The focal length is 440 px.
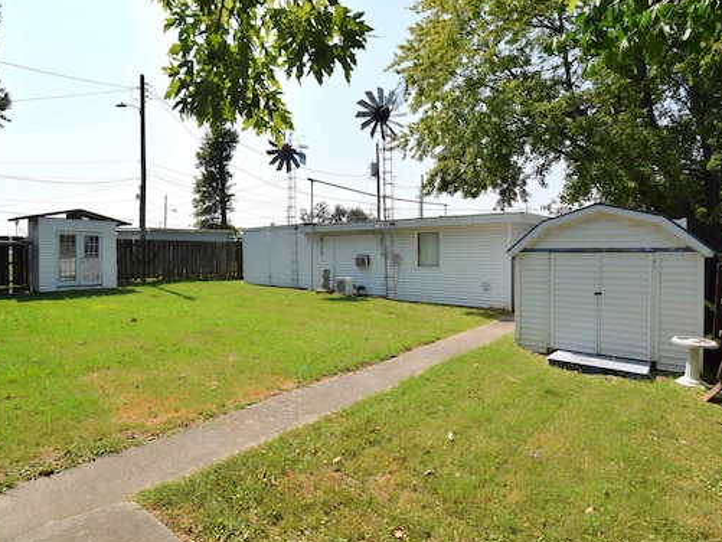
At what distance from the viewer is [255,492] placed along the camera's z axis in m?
3.06

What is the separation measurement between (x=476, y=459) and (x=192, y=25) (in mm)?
3836

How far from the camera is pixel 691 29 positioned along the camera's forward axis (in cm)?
326

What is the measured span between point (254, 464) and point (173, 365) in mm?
3370

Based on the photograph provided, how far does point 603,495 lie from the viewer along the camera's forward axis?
326cm

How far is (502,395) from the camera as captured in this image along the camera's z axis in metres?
5.40

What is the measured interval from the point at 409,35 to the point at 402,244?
8.01 metres

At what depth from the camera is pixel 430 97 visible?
50.5ft

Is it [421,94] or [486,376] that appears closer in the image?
[486,376]

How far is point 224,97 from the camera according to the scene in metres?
2.39

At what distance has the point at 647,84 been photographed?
1204 centimetres

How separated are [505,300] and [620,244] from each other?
6.05 metres

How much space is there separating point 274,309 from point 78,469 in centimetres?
888

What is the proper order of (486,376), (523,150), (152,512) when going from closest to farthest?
(152,512)
(486,376)
(523,150)

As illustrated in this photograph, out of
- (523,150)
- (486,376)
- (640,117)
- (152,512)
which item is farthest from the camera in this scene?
(523,150)

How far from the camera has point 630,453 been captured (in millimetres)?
3957

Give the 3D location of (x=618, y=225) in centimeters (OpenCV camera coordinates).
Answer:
(399, -72, 710)

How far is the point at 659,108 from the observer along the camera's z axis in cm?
1301

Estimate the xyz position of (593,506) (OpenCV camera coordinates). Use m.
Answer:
(1.55, 1.58, 3.12)

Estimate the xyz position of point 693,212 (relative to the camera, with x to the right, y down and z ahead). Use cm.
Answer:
(923, -165, 1287)

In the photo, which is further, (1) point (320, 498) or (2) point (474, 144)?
(2) point (474, 144)

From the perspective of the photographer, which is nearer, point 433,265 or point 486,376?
point 486,376

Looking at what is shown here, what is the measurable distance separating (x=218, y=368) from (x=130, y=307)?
6.88 meters
